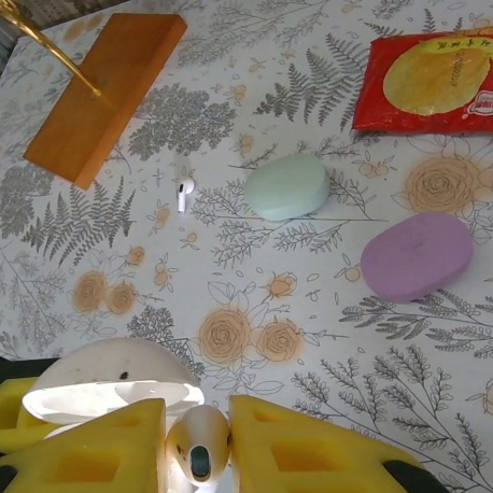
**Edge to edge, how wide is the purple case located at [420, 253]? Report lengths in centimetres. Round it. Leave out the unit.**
4

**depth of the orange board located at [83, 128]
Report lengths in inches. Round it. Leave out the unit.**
18

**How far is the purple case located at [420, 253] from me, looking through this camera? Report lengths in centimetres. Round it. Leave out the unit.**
23

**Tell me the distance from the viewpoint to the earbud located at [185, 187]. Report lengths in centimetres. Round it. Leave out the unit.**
36

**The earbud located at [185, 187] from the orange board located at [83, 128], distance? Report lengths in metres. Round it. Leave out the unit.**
0.18

